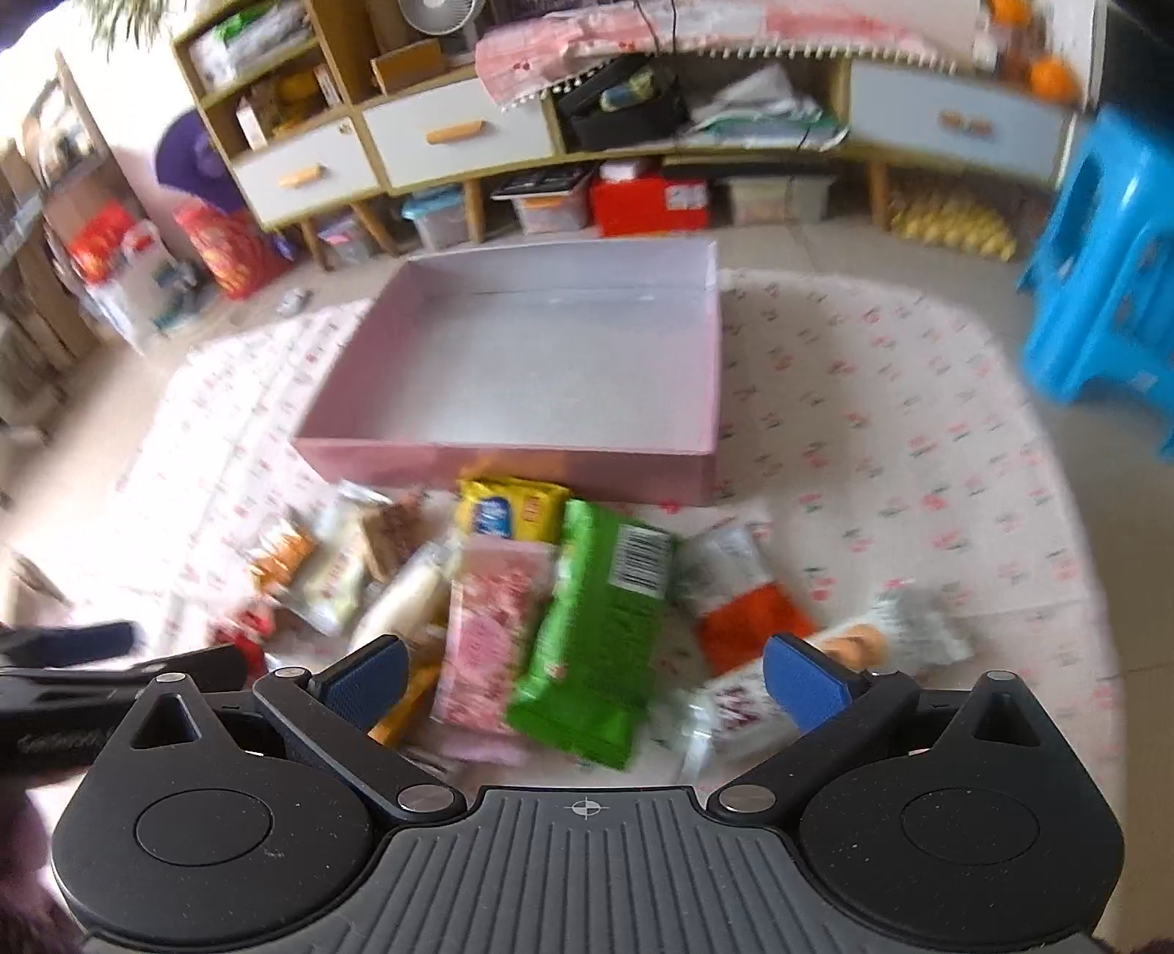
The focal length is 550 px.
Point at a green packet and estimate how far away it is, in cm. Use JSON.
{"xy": [580, 700], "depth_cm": 20.2}
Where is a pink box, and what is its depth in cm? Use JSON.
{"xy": [564, 362], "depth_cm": 36.1}
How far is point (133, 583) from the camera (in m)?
0.331
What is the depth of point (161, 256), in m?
1.198
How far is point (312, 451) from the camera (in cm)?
30.3
